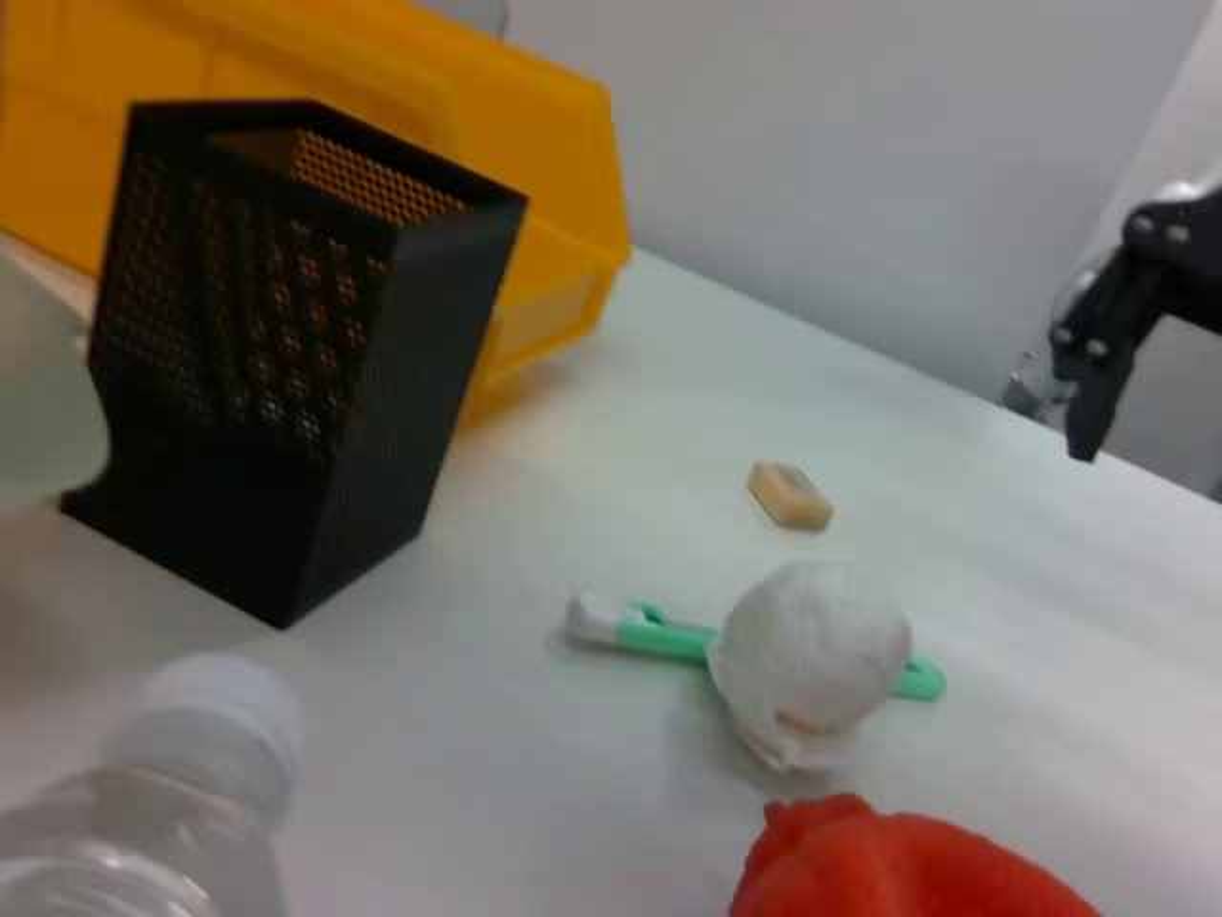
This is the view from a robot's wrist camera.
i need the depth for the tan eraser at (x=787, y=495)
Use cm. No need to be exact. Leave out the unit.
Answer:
45
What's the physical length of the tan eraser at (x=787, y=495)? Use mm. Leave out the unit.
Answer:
37
